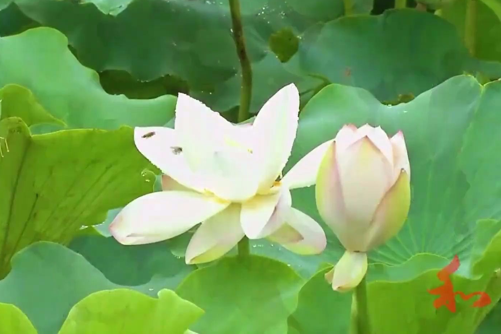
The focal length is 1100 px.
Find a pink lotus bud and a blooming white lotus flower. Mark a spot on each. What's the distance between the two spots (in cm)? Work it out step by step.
Pink lotus bud: at (363, 195), depth ≈ 100.4 cm
Blooming white lotus flower: at (223, 181), depth ≈ 107.6 cm
Offset across the image ≈ 12.6 cm
Depth offset = 107.6 - 100.4 = 7.2 cm
Straight-line distance = √(offset across the image² + depth offset²) = √(12.6² + 7.2²) = 14.5 cm
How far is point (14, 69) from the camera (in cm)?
167.0
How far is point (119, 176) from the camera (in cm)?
142.1
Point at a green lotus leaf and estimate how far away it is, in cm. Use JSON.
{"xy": [35, 285], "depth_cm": 126.2}
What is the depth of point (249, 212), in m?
1.07
